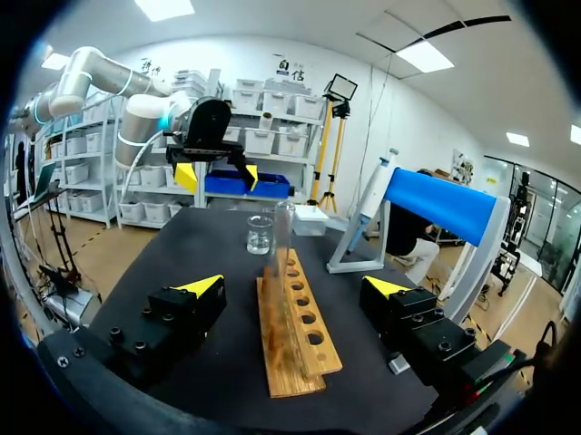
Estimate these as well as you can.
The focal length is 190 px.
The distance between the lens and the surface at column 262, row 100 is 5.7 ft.
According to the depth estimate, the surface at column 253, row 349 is 0.7 ft from the camera.
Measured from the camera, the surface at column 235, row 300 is 1.0 ft away.
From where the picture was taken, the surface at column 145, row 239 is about 5.4 ft away.
